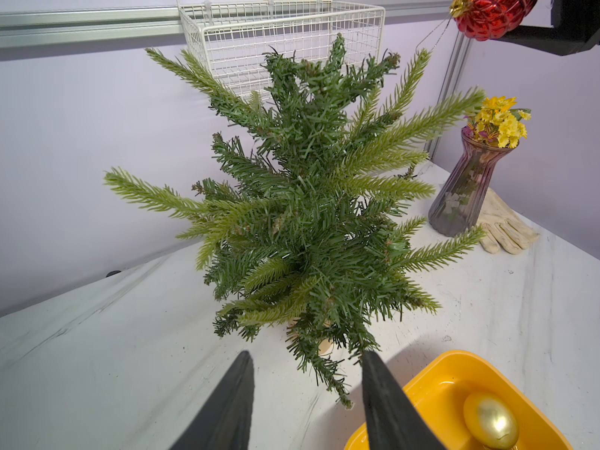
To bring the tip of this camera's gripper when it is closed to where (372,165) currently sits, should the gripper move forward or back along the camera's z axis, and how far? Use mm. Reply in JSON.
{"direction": "forward", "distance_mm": 103}

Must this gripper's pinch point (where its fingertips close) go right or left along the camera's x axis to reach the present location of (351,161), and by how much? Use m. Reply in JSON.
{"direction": "right", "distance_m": 0.040}

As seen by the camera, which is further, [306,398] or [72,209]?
[72,209]

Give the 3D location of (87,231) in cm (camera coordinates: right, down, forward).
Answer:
(-40.5, 1.2, 50.3)

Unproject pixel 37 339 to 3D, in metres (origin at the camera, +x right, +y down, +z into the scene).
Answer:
(-0.444, 0.181, 0.452)

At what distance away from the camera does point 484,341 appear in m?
0.41

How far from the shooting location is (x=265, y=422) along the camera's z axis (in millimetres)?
354

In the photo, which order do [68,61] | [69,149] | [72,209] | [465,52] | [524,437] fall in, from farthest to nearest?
[465,52] → [72,209] → [69,149] → [68,61] → [524,437]

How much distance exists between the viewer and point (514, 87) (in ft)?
1.94

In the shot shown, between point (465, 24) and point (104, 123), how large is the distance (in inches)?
19.65

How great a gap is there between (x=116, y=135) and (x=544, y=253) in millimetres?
868

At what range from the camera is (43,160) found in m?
0.41

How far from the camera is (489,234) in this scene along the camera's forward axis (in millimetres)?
558

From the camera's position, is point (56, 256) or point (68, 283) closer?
point (56, 256)

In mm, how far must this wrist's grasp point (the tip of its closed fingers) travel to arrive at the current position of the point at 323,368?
173

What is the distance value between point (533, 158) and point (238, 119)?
0.75 m

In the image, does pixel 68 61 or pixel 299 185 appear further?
pixel 68 61

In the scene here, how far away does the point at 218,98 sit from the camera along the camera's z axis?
0.22 meters

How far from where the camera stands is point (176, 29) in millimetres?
373

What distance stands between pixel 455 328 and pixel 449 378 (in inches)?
3.65

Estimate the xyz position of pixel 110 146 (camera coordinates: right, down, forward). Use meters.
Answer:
(-0.318, -0.125, 0.440)

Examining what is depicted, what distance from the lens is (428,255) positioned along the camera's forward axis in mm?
243

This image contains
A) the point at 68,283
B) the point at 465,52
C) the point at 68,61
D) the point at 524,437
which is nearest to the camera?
the point at 524,437

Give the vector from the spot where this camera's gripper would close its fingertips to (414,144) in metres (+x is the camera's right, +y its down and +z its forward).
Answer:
(0.077, -0.103, 0.080)

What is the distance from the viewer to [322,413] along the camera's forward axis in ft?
1.17

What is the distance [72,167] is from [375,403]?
0.55m

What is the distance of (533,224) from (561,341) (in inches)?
11.55
